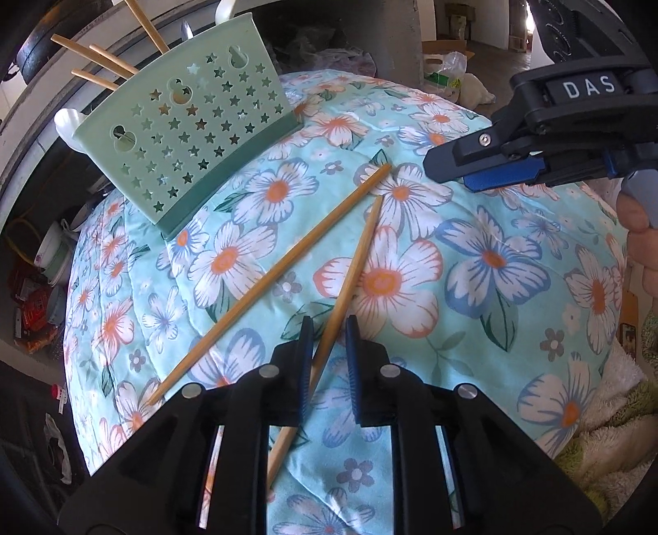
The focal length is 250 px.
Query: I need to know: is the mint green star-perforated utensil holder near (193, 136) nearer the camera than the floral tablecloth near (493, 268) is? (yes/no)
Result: no
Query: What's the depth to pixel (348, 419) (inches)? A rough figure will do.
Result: about 4 inches
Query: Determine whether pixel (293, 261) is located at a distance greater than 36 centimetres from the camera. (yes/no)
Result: no
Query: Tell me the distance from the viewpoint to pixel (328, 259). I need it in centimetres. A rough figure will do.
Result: about 15 centimetres
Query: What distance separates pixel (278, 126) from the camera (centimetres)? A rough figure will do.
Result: about 22 centimetres
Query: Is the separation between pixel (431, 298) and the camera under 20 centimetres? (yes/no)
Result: yes
